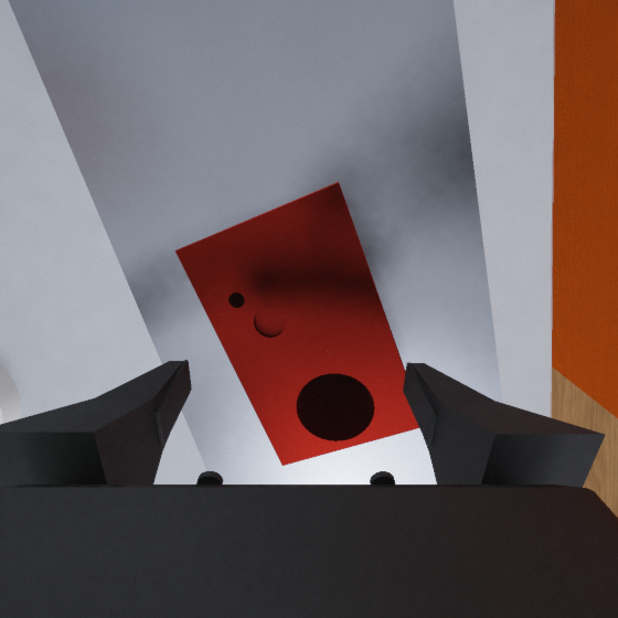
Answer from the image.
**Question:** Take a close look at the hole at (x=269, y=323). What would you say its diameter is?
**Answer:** 1.6 centimetres

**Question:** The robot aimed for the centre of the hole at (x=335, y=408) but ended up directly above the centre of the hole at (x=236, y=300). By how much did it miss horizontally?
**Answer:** 8.0 centimetres

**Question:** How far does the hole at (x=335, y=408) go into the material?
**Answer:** 6.0 centimetres

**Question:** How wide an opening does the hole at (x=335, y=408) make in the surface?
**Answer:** 4.3 centimetres

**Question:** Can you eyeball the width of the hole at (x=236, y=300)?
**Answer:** 0.8 centimetres

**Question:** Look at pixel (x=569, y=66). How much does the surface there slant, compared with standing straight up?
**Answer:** 0°

